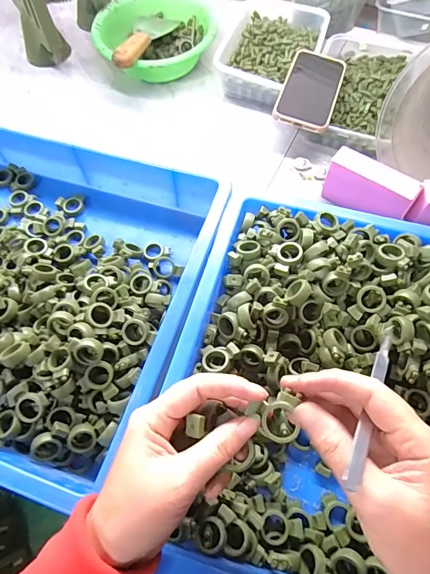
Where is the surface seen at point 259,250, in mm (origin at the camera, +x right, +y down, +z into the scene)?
(48, -39, 401)

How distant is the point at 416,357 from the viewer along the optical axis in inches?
13.37

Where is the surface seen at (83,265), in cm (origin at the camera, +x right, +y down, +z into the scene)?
(-16.0, -2.6, 45.2)

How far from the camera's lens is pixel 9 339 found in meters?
0.370

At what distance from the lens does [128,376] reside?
14.56 inches

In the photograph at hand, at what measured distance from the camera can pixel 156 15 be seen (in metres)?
0.665

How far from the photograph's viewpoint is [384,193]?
0.459 meters

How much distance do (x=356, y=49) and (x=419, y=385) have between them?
0.610 metres

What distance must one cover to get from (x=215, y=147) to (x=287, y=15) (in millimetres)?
296

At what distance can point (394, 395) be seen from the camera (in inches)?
8.98

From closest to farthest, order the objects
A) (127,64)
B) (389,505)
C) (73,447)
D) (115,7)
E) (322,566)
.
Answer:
(389,505)
(322,566)
(73,447)
(127,64)
(115,7)

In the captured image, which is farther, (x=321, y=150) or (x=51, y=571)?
(x=321, y=150)

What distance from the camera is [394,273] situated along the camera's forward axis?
37.7cm

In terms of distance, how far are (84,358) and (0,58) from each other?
0.633 m

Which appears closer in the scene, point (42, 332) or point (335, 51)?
point (42, 332)

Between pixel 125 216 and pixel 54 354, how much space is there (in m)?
0.222

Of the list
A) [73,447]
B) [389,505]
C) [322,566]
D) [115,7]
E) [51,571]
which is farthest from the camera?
[115,7]

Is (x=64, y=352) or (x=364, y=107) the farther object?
(x=364, y=107)

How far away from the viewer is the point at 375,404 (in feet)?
0.742

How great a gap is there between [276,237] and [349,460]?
9.48 inches

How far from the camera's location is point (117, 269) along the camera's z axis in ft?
1.404

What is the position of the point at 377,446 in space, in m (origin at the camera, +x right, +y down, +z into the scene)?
(0.106, 0.104, 0.244)

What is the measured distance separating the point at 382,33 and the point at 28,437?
2.743ft
